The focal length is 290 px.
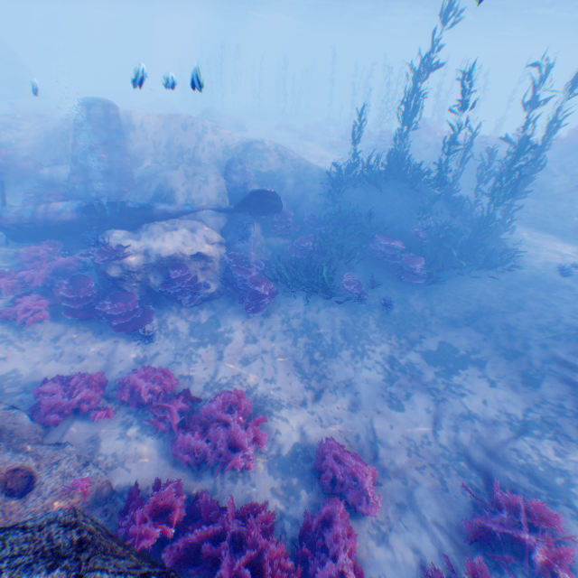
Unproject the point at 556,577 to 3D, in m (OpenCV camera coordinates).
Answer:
(4.18, 4.51, 4.52)

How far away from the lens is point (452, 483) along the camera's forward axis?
19.4 feet

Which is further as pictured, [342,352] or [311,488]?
[342,352]

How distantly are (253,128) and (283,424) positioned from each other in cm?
3541

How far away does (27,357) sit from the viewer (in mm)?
7914

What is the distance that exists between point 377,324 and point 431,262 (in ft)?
10.9

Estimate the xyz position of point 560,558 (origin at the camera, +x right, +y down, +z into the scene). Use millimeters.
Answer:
(4255, 4227, 4531)

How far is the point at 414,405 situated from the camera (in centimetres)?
753

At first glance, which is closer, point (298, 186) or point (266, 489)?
point (266, 489)

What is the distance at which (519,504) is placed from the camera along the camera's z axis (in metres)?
4.90

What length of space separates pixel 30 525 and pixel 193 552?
2547mm

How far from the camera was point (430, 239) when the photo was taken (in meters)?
11.9

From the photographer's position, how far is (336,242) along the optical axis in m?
12.5

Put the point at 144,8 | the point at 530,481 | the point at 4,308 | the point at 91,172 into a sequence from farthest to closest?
the point at 144,8 > the point at 91,172 > the point at 4,308 > the point at 530,481

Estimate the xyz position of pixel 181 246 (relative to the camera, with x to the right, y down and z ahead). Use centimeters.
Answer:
(-373, -148, 998)

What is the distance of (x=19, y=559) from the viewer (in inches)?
86.6

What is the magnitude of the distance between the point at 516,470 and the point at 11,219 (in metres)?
16.9

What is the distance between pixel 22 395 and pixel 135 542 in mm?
5328

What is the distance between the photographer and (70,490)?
4.95m

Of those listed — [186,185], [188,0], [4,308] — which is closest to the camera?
[4,308]

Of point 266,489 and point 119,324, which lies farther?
point 119,324

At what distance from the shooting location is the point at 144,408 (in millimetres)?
7125

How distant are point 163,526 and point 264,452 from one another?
2519mm
